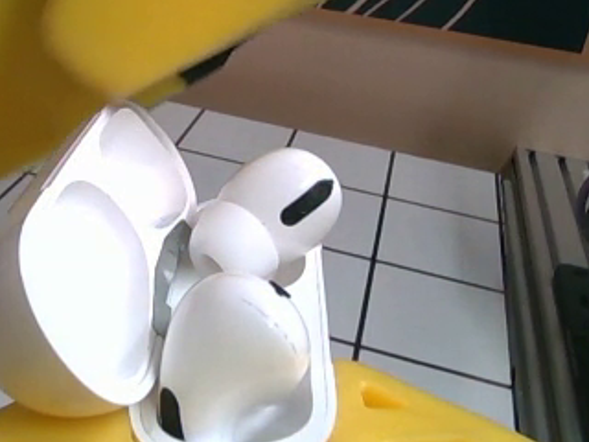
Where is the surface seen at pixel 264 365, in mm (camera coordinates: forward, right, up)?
(78, -3, -15)

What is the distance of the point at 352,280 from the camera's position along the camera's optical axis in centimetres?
55.7

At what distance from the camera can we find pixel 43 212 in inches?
2.95

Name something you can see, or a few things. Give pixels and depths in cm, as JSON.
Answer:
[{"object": "white charging case", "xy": [76, 284], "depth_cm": 7.5}]

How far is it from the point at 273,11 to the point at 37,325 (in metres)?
0.053

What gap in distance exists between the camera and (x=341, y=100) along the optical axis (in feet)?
2.611

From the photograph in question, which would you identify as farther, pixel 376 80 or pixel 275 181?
pixel 376 80

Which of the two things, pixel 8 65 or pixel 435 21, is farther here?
pixel 435 21

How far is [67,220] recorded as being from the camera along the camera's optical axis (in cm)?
7.8

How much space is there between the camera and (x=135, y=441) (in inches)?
2.97

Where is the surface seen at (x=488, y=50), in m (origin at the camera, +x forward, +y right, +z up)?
(0.741, 0.194, 0.172)

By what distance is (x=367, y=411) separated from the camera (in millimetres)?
83

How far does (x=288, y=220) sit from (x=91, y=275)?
28 millimetres

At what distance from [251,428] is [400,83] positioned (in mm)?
725

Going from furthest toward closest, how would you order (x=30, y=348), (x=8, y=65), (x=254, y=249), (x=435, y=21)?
(x=435, y=21), (x=8, y=65), (x=254, y=249), (x=30, y=348)

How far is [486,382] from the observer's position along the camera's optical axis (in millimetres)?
492

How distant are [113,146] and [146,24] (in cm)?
1.8

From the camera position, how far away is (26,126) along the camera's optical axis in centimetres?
14.3
